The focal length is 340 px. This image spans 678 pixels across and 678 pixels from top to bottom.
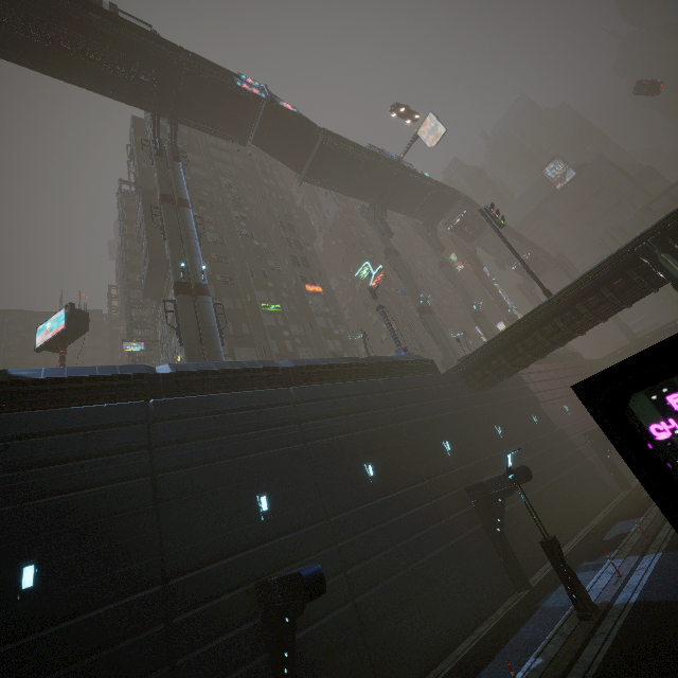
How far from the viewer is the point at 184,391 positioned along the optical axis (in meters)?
14.4

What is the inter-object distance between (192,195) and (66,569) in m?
35.8

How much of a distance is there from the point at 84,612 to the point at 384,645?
978cm

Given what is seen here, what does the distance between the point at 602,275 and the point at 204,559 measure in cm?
2210

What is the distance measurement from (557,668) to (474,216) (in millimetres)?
51074

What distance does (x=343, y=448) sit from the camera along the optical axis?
1595 cm

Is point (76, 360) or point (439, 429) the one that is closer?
point (439, 429)

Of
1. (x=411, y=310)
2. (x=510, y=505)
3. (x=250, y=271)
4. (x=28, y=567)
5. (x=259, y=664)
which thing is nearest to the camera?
(x=28, y=567)

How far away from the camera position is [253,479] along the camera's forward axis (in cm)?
1325

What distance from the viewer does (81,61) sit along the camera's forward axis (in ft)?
84.3

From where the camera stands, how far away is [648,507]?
20672mm

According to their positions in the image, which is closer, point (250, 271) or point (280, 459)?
point (280, 459)

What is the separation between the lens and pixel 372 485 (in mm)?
15844

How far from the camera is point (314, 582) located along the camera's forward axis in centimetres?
875

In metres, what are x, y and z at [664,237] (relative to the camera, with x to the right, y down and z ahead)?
(15.84, -4.92, 16.48)

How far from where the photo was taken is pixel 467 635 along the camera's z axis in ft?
46.2

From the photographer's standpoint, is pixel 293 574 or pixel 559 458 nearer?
pixel 293 574

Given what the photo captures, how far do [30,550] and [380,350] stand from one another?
127ft

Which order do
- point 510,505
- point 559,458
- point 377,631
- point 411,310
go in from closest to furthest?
point 377,631, point 510,505, point 559,458, point 411,310

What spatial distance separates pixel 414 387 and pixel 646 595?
1272cm

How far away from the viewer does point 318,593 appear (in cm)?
873

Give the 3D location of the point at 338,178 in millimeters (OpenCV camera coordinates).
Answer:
(-60, -18316, 38688)

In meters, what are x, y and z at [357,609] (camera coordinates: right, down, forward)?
(0.68, 9.91, 12.41)
